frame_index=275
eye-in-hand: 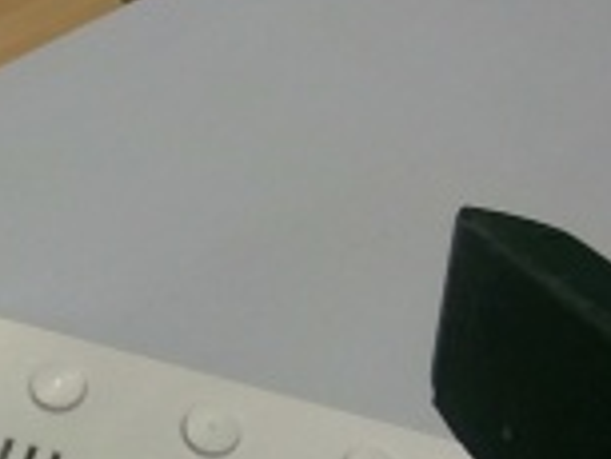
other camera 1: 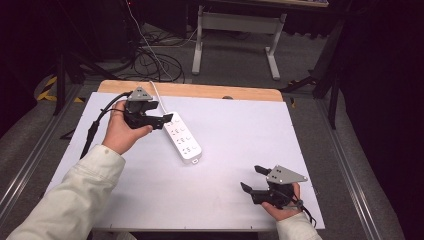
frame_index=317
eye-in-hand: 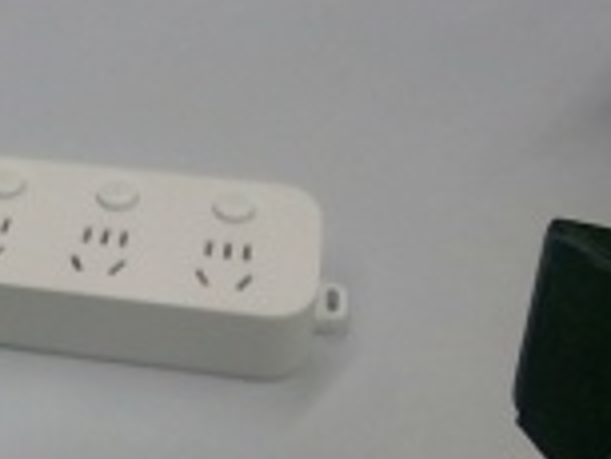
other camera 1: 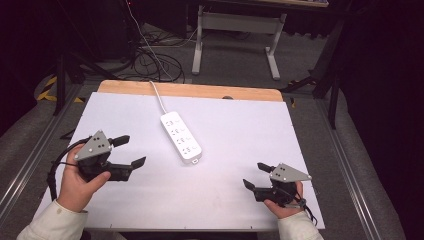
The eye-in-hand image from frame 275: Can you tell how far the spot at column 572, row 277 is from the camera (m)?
about 0.095 metres
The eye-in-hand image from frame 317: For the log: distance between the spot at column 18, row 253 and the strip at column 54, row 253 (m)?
about 0.012 metres
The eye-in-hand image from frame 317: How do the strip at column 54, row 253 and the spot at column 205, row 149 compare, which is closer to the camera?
the strip at column 54, row 253
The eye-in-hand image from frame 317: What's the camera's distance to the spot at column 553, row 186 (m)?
about 0.397 metres
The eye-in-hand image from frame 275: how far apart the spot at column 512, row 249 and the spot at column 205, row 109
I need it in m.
about 0.261 metres
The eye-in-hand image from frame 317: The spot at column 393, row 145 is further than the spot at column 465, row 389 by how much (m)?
about 0.103 metres
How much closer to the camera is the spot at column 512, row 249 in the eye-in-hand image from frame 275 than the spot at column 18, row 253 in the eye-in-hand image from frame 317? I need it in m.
0.182 metres
